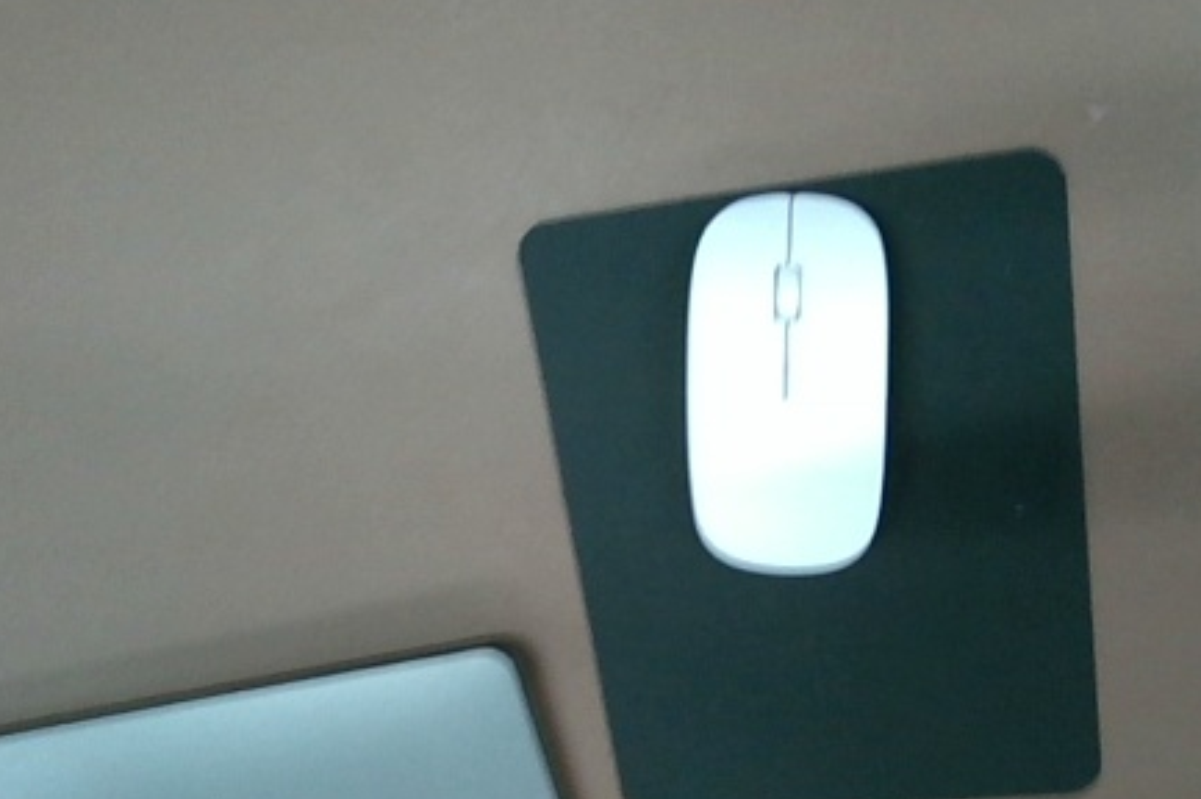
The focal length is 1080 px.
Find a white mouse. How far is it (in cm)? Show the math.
Position in the image: (789, 264)
Endpoints: (786, 195), (786, 575)
Span in pixels = 575 - 195 = 380 px
Actual span ≈ 11.4 cm
Distance from the camera = focal length × actual span / span in pixels = 1080 × 11.4 / 380 = 32.4 cm
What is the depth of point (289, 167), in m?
0.330
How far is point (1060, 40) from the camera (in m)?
0.300
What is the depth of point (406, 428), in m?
0.350
